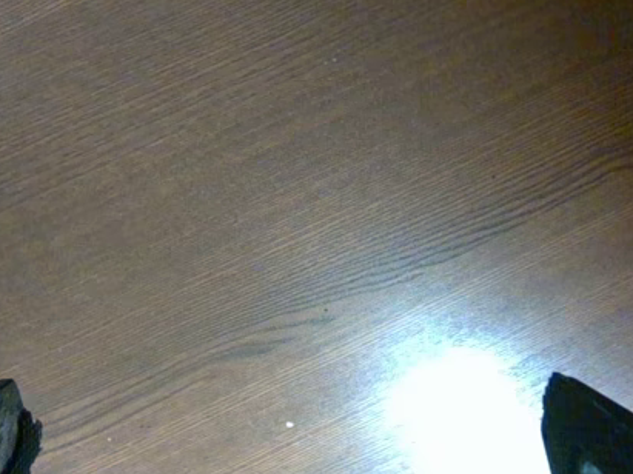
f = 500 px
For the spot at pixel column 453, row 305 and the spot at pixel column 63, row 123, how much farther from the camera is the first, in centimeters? Roughly 7.5 cm
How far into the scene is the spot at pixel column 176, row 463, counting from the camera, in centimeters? Roughly 36.3 cm
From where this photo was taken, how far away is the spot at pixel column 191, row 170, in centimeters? Roughly 34.4 cm
